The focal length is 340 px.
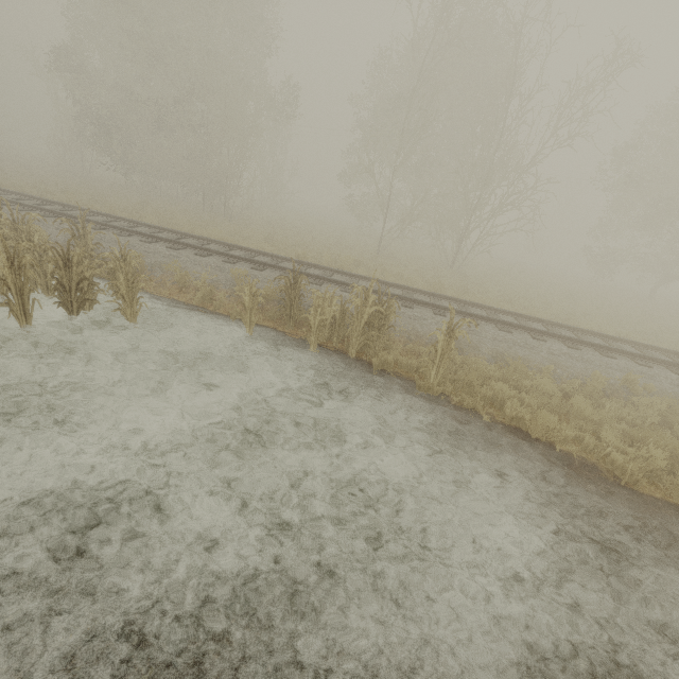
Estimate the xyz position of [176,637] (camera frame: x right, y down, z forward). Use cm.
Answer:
(-139, 254, 290)

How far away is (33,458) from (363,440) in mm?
4427

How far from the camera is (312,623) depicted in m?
3.18

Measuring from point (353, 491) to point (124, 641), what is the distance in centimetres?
275

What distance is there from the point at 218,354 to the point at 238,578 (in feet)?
15.2

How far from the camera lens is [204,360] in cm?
699

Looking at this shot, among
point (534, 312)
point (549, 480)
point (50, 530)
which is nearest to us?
point (50, 530)

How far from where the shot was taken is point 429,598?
359 cm

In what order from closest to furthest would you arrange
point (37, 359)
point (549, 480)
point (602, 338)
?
point (549, 480)
point (37, 359)
point (602, 338)

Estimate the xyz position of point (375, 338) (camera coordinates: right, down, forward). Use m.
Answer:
(0.85, -0.01, 8.12)

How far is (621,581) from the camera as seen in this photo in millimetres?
4176

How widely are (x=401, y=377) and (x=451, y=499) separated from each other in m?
3.22

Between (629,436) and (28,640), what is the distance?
361 inches

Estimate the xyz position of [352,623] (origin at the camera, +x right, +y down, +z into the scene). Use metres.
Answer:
(0.13, 2.72, 3.25)

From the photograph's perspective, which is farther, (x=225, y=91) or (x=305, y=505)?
(x=225, y=91)

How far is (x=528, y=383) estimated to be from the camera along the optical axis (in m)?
7.67

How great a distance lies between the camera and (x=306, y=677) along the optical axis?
2.83 m

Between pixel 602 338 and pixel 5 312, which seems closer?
pixel 5 312

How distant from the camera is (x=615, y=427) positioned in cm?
709

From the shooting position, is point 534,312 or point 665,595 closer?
point 665,595

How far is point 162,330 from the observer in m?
7.79

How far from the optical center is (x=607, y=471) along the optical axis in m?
5.99

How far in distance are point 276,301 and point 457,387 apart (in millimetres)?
5259
